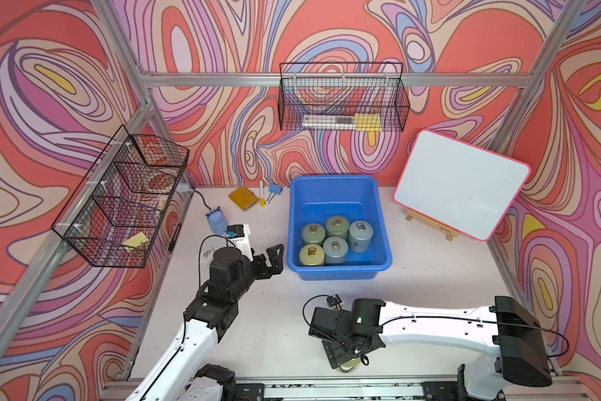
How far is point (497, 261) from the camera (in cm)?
102.4
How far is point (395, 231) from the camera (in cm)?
110.9
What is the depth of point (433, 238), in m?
1.057
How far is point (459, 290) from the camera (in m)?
0.930
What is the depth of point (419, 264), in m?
1.000
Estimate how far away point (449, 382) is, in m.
0.768
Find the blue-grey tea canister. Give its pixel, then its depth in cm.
(335, 248), 92.7 cm
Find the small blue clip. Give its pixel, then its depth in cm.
(274, 189), 121.4 cm
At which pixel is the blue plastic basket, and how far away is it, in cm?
(312, 199), 114.8 cm
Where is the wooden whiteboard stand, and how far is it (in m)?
(410, 215), 1.080 m
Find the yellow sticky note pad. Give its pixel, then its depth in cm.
(244, 199), 117.5 cm
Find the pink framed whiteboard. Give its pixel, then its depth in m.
(469, 196), 0.974 m
